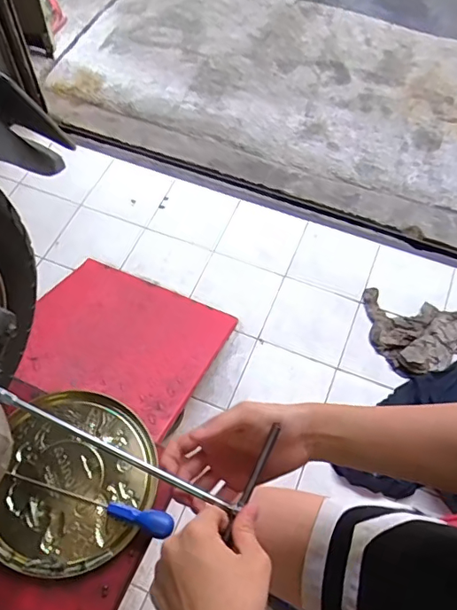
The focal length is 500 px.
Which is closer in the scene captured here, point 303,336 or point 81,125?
point 303,336

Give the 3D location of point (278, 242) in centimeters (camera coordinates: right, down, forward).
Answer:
(13.5, -16.5, 140.5)

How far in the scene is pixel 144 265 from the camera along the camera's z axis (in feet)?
4.35

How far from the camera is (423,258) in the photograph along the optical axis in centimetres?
136.3

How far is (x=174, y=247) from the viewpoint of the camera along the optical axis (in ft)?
4.42

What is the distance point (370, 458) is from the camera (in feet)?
1.51

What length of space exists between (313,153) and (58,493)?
51.19 inches

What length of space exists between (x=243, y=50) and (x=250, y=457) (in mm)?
1812

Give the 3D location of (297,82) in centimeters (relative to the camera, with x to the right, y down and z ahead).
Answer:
(23.5, -76.4, 184.8)

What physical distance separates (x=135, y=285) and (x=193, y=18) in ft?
4.51

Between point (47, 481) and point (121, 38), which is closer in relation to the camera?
point (47, 481)

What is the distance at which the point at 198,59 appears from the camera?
6.197ft

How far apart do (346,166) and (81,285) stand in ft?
2.96

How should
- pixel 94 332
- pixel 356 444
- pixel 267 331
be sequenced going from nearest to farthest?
1. pixel 356 444
2. pixel 94 332
3. pixel 267 331

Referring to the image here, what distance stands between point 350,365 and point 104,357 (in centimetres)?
56.7

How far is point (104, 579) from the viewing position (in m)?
0.64

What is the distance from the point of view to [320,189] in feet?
5.16

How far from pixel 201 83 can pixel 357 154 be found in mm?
596

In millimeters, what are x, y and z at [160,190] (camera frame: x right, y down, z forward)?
(-197, -323, 1474)

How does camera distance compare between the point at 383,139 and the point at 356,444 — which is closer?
the point at 356,444

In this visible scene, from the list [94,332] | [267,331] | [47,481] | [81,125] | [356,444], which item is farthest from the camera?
[81,125]

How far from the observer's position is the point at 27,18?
5.717 ft

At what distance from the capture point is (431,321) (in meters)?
1.22
